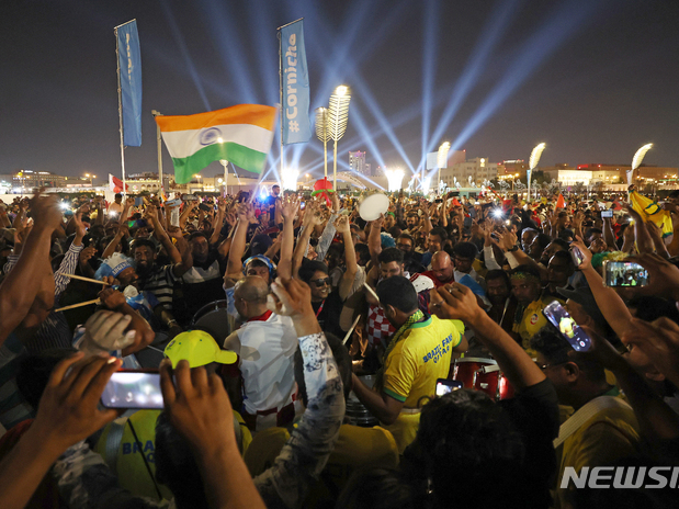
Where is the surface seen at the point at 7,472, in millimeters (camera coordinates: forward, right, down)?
(1137, -919, 601)

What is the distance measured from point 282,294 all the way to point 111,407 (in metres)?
0.74

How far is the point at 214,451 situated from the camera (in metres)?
1.18

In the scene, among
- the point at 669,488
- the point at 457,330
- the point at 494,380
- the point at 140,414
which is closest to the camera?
the point at 669,488

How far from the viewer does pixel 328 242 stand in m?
5.71

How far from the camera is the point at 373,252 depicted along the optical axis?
20.7ft

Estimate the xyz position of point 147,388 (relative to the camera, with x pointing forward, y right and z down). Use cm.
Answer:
(129, -60, 42)

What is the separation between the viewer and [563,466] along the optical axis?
201 cm

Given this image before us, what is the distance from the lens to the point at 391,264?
4.96 meters

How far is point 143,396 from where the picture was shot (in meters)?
1.29

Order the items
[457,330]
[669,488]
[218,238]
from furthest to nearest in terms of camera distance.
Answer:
[218,238] > [457,330] > [669,488]

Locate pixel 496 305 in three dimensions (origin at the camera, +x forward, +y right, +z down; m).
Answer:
(4.91, 1.82, 0.59)

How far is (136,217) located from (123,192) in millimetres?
3646

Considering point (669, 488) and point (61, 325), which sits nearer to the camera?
point (669, 488)

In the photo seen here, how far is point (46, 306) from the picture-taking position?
2819 millimetres

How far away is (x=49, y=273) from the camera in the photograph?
8.83ft

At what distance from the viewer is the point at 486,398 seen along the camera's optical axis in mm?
1564

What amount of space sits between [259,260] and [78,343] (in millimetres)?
2425

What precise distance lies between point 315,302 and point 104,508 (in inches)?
125

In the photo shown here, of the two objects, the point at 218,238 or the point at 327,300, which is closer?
the point at 327,300

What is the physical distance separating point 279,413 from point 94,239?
6.25 m

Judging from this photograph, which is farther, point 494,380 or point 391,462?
point 494,380

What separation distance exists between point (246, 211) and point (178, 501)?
13.4 ft
